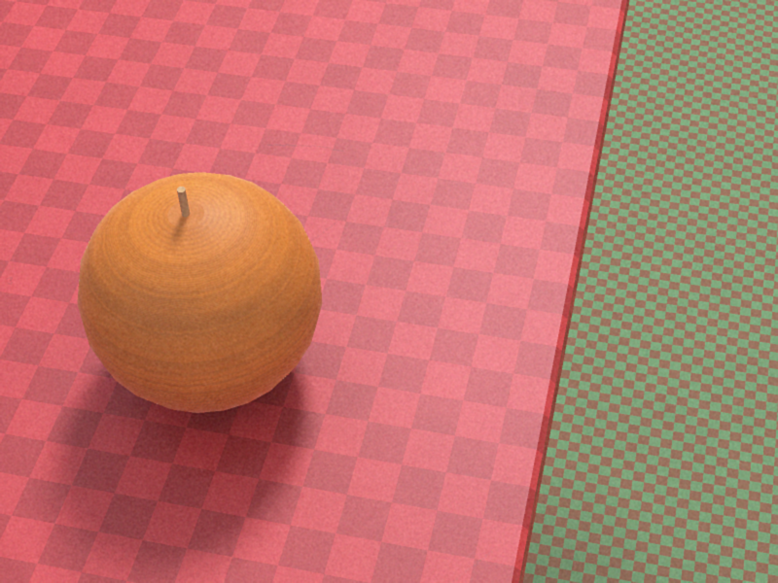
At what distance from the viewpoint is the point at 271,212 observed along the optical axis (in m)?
0.43

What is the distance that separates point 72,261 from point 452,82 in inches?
6.53

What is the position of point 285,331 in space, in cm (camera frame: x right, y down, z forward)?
(-3.1, 1.2, 42.0)

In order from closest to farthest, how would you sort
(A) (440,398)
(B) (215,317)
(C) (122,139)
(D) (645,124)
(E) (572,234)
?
(B) (215,317)
(A) (440,398)
(E) (572,234)
(C) (122,139)
(D) (645,124)

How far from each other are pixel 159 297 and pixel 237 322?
2.4 cm

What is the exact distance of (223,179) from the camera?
43.2 centimetres

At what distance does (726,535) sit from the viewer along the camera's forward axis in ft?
4.45

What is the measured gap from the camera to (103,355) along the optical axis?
423 millimetres

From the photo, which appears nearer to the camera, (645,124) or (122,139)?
(122,139)

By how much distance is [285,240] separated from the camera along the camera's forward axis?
0.42 meters

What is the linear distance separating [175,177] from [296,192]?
3.59 inches

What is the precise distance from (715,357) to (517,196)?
3.396 ft

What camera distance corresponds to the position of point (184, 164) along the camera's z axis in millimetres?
530

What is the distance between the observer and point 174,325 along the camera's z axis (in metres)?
0.41

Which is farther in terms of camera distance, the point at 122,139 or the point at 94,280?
the point at 122,139

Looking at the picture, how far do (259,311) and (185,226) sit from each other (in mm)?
33

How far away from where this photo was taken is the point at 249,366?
416mm

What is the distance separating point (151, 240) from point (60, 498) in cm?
8.8

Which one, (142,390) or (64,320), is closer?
(142,390)

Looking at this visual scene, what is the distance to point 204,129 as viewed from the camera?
0.54 meters

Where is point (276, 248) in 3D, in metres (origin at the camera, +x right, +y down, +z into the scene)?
(-0.033, -0.013, 0.418)

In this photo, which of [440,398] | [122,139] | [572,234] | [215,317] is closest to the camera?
[215,317]

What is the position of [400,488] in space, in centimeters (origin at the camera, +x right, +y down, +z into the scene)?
(0.3, 6.1, 43.3)
